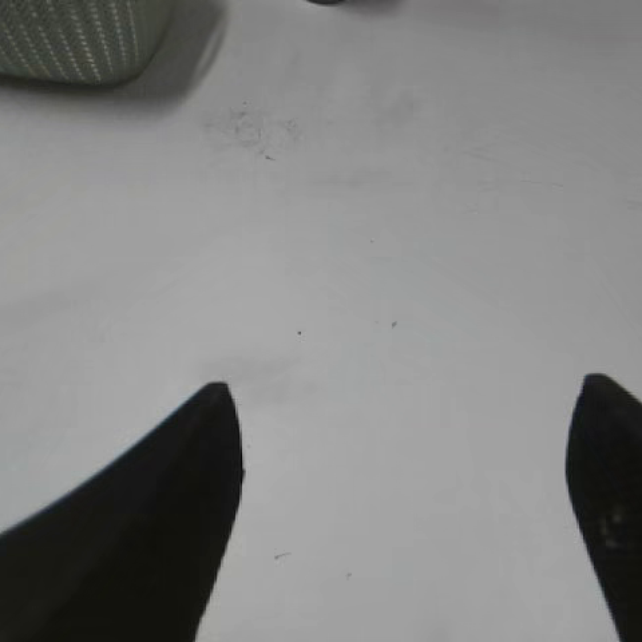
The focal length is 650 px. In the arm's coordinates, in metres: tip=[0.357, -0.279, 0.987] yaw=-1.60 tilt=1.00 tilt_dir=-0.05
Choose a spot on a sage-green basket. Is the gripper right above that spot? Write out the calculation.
Sage-green basket: at (63, 40)
Spot straight below the gripper: (384, 601)
Gap right in the picture ≈ -0.196 m
Gap up in the picture ≈ 0.303 m
Picture right, in the arm's axes = (cos(yaw), sin(yaw)) = (cos(-1.60), sin(-1.60)) = (-0.029, -1.000)
Picture up, in the arm's axes = (-sin(yaw), cos(yaw)) = (1.000, -0.029)
Move = gap right * picture right + gap up * picture up = -0.196 * (-0.029, -1.000) + 0.303 * (1.000, -0.029) = (0.309, 0.187) m
Goal = tip + move = (0.357, -0.279) + (0.309, 0.187) = (0.666, -0.092) m
Length of the move = sqrt(0.309^2 + 0.187^2) = 0.361 m
Lined up (within 0.02 m)? 0.361 >= 0.02, so no
